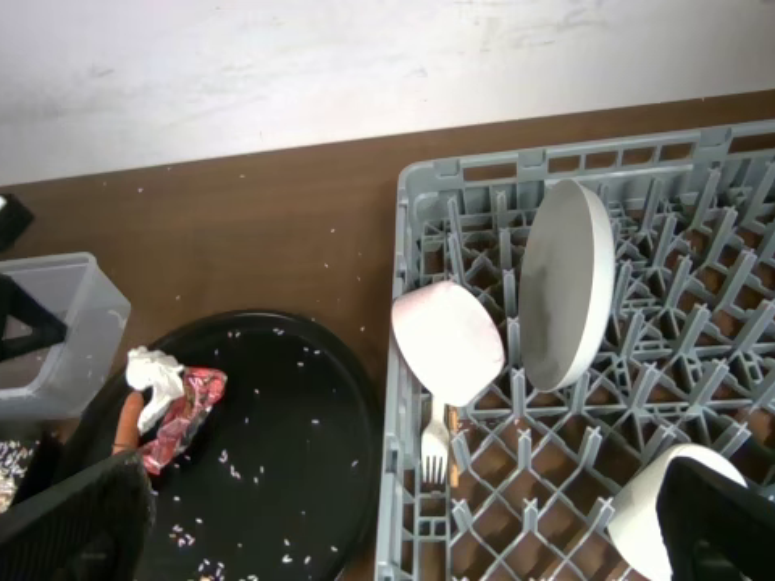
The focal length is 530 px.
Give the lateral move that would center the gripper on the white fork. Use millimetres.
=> right: 35 mm
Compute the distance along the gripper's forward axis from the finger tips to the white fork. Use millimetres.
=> 324 mm
